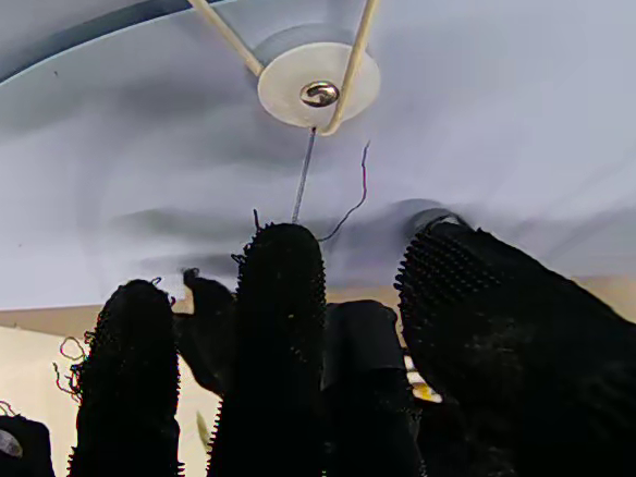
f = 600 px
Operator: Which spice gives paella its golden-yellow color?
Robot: Saffron
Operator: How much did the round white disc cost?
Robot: The photo can't tell us.
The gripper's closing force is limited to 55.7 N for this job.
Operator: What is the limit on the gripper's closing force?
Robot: 55.7 N
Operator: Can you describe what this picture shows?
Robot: Black, bumpy-textured gripper fingers with loose threads reach toward a pale bluish surface that has a round white disc with a shiny metal center and a cream-colored cord around it.
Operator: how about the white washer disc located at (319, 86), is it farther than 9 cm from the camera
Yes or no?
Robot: yes
